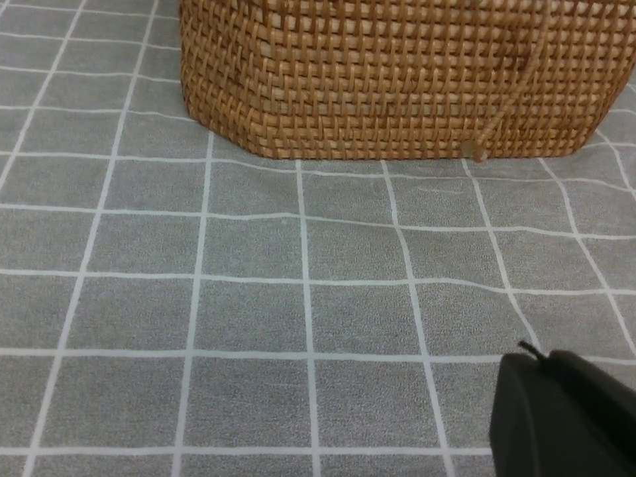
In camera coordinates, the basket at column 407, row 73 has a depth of 30.2cm.
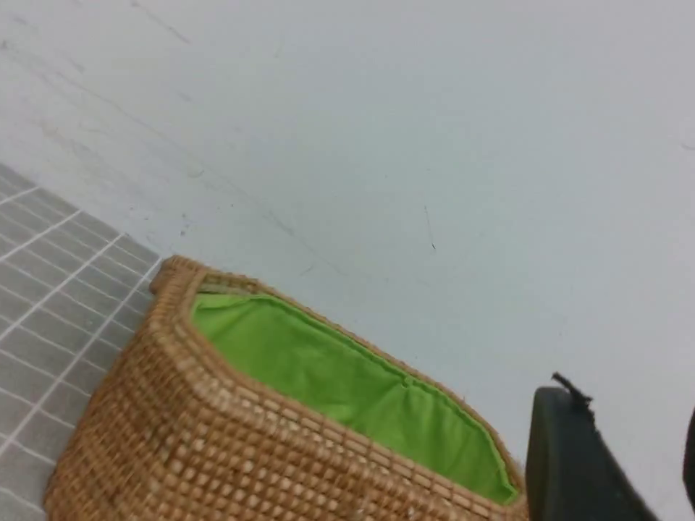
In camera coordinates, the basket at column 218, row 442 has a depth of 32.0cm.
